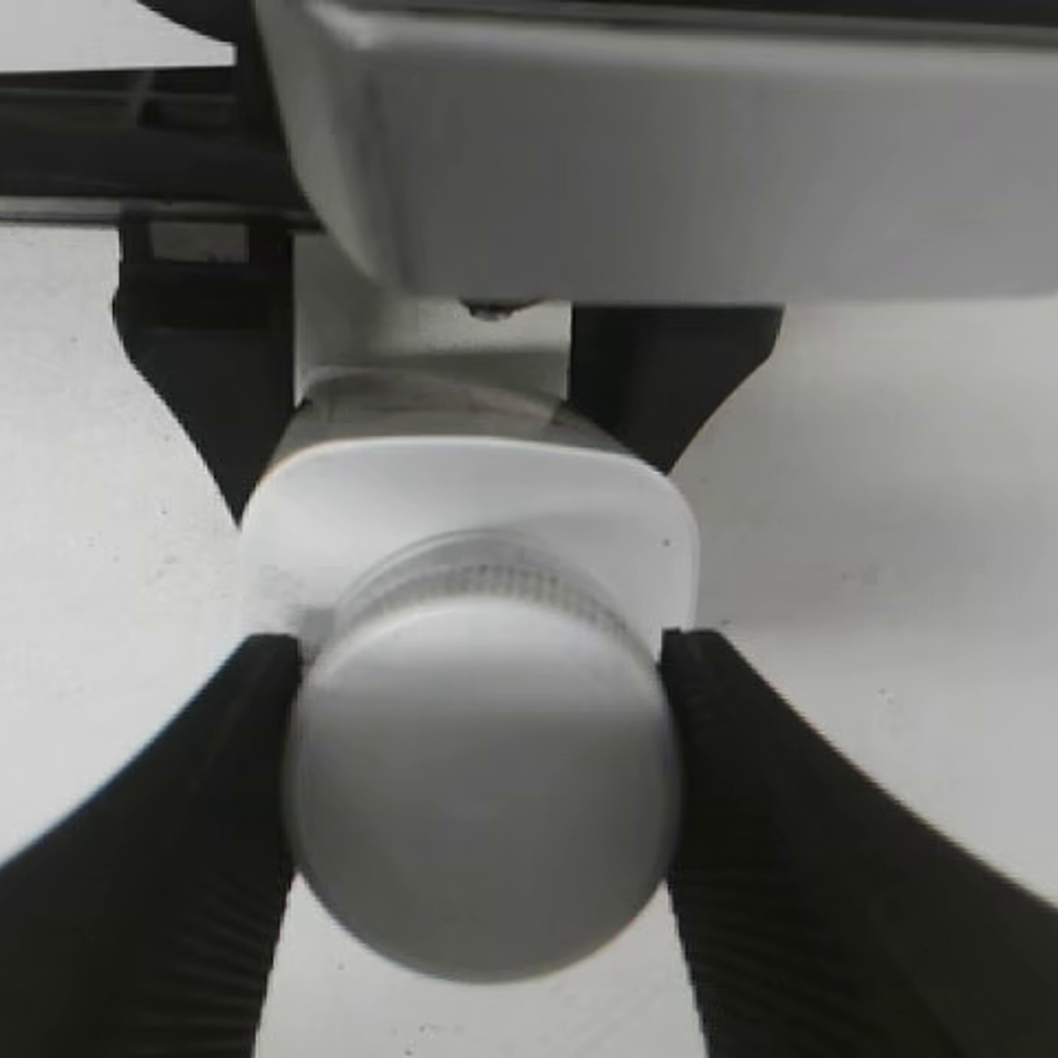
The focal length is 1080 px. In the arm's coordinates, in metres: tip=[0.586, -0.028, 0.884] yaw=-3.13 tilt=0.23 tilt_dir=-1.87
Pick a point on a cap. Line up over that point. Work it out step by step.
Cap: pixel (486, 814)
Where the gripper would land: (484, 716)
Gap right in the image ~ -0.002 m
Gap up in the image ~ 0.001 m
Image right, in the arm's axes = (cos(yaw), sin(yaw)) = (cos(-3.13), sin(-3.13)) = (-1.000, -0.012)
Image up, in the arm's axes = (-sin(yaw), cos(yaw)) = (0.012, -1.000)
Move = gap right * image right + gap up * image up = -0.002 * (-1.000, -0.012) + 0.001 * (0.012, -1.000) = (0.002, -0.001) m
New position = tip + move = (0.586, -0.028) + (0.002, -0.001) = (0.588, -0.029) m
Distance to move = sqrt(0.002**2 + (-0.001)**2) = 0.002 m
Lined up to begin with (within 0.02 m)? 0.002 < 0.02, so yes
